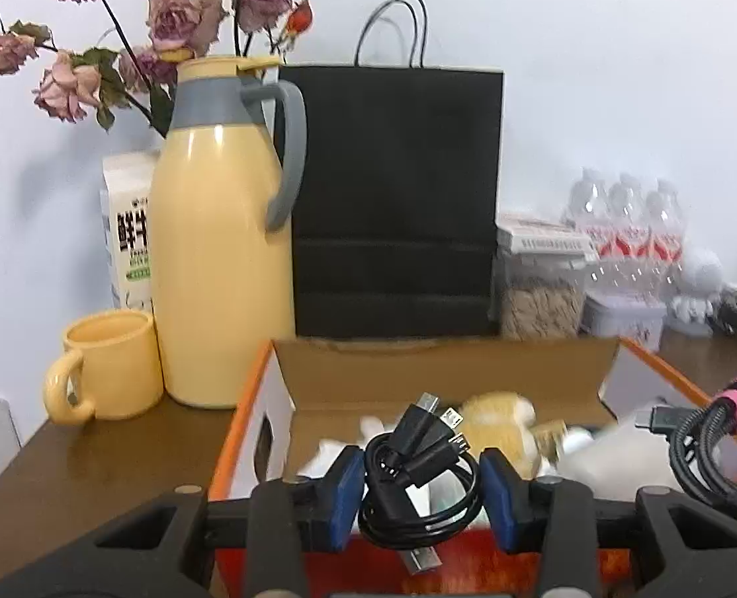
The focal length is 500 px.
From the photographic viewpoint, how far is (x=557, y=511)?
0.082 meters

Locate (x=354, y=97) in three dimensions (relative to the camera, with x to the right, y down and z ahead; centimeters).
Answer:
(-2.0, -22.3, 51.5)

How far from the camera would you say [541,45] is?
1.924ft

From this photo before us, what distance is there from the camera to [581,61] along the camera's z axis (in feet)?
1.940

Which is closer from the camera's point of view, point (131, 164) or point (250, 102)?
point (250, 102)

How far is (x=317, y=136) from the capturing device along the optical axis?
0.525m

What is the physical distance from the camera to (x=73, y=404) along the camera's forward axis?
41.4 centimetres

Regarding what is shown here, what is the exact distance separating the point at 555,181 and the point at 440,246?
22.7cm

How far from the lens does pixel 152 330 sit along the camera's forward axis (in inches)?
16.96

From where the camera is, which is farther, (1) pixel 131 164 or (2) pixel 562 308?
(2) pixel 562 308

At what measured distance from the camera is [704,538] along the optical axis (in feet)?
0.225

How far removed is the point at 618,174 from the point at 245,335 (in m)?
0.556

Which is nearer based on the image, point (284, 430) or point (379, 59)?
point (284, 430)

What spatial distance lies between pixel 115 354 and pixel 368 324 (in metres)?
0.285

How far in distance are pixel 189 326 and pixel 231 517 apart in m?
0.347

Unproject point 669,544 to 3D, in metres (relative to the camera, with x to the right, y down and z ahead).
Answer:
(0.049, 0.040, 0.063)

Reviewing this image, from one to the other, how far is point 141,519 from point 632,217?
0.706 meters

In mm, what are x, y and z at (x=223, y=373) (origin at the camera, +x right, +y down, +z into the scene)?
(-130, 65, 426)

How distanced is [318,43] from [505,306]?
1.363 feet

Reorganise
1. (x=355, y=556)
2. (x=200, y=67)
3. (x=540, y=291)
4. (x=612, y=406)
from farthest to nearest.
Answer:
(x=540, y=291) > (x=612, y=406) > (x=200, y=67) > (x=355, y=556)

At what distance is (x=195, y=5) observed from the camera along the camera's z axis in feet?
1.272

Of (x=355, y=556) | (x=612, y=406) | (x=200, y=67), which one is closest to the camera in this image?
(x=355, y=556)

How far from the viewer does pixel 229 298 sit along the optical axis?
41.2 cm
